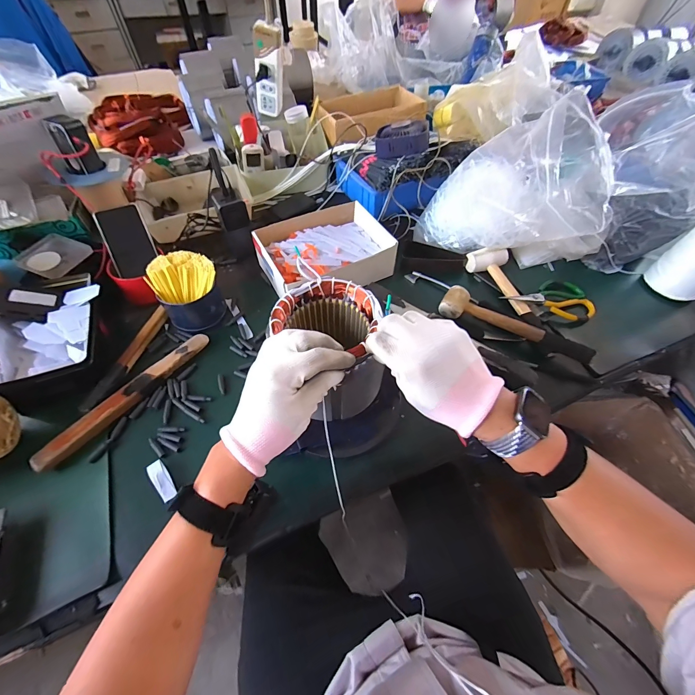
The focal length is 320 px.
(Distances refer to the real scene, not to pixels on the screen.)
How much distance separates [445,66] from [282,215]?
0.90m

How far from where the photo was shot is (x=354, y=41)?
114.6 centimetres

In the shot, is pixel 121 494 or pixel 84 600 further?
pixel 121 494

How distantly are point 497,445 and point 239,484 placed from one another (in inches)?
9.49

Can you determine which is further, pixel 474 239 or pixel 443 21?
pixel 443 21

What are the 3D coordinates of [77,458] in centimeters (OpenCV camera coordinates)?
(-38.4, 15.8, 46.1)

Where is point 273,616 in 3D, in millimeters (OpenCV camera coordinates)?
(-116, 422, 509)

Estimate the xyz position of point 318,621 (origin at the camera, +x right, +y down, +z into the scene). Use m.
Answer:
(-0.046, 0.434, 0.515)

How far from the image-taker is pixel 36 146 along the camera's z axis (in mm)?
623

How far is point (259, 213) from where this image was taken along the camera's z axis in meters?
0.81

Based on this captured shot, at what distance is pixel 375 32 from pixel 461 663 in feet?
5.68

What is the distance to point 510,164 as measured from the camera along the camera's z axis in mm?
559

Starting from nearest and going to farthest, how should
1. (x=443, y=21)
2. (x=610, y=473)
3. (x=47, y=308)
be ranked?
(x=610, y=473) → (x=47, y=308) → (x=443, y=21)

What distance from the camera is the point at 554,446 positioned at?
295mm

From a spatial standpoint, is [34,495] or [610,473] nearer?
[610,473]

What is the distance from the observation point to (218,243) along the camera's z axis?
2.379 feet

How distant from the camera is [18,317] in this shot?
0.52 m

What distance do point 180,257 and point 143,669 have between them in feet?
1.74

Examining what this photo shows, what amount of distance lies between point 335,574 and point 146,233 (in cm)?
74.7

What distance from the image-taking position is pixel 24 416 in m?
0.49

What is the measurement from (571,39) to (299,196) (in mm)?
2116

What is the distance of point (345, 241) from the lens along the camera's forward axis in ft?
2.24

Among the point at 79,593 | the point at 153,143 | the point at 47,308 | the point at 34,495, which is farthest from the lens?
the point at 153,143
